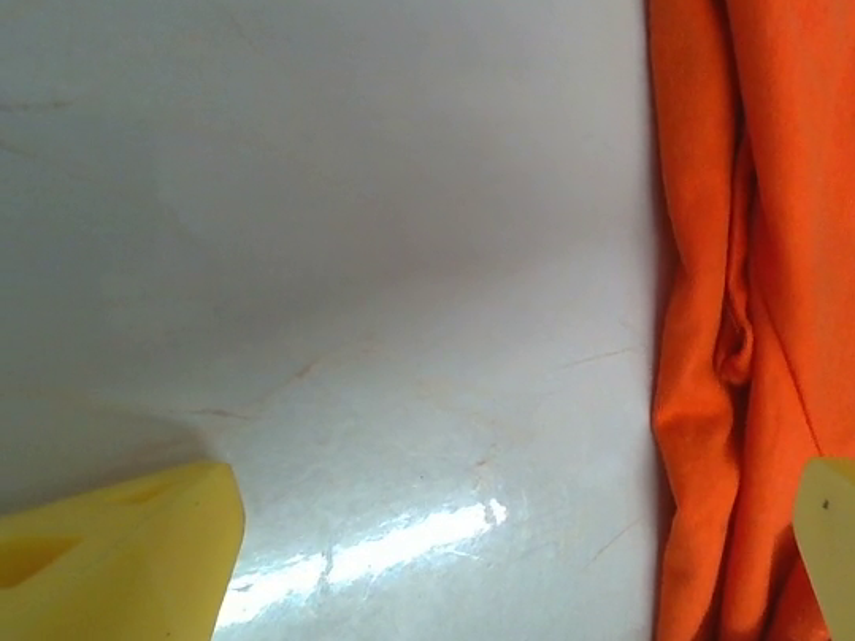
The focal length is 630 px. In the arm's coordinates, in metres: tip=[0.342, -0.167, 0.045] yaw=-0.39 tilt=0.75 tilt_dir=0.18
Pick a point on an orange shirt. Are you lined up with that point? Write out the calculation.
Orange shirt: at (808, 197)
Spot straight below the gripper: (426, 441)
Error right in the picture ≈ 0.089 m
Error up in the picture ≈ 0.044 m
Picture right, in the arm's axes = (cos(yaw), sin(yaw)) = (cos(-0.39), sin(-0.39)) = (0.925, -0.380)
Picture up, in the arm's axes = (-sin(yaw), cos(yaw)) = (0.380, 0.925)
Move = error right × picture right + error up × picture up = 0.089 × (0.925, -0.380) + 0.044 × (0.380, 0.925) = (0.099, 0.007) m
Goal = tip + move = (0.342, -0.167) + (0.099, 0.007) = (0.441, -0.160) m
Length of the move = √(0.099² + 0.007²) = 0.099 m
Lined up (within 0.02 m)? 0.099 ≥ 0.02, so no
